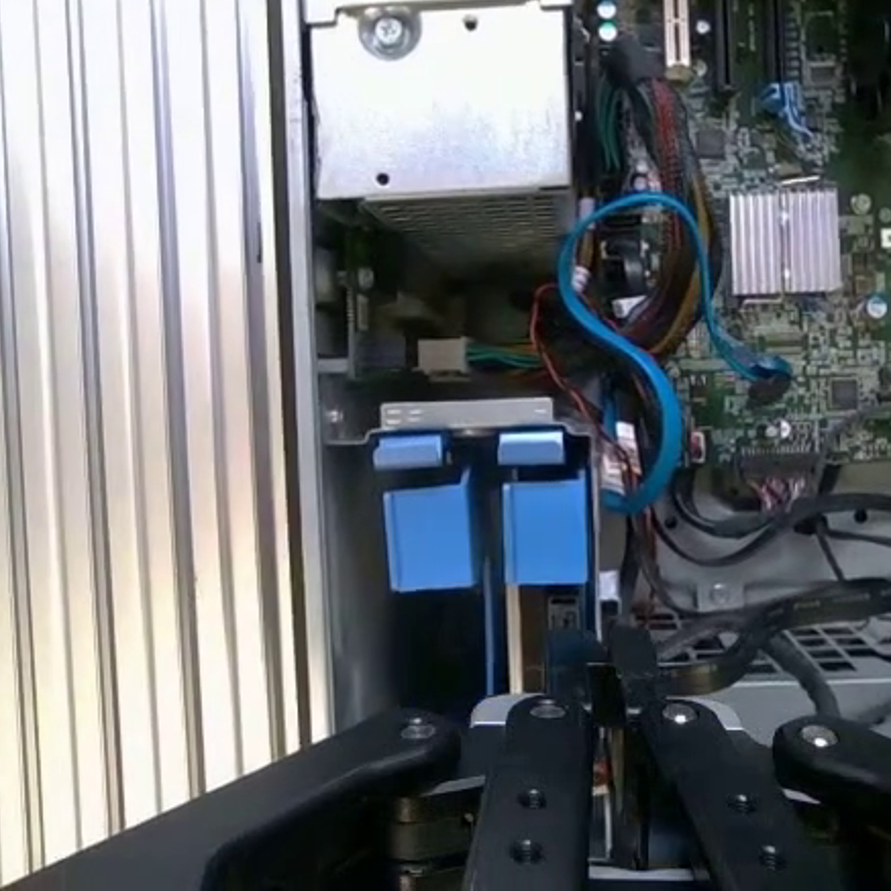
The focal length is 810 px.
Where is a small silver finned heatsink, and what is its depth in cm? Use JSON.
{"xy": [785, 241], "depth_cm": 32.4}
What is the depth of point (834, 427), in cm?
32.9
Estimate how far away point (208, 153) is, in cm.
36.5
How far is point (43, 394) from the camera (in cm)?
37.2
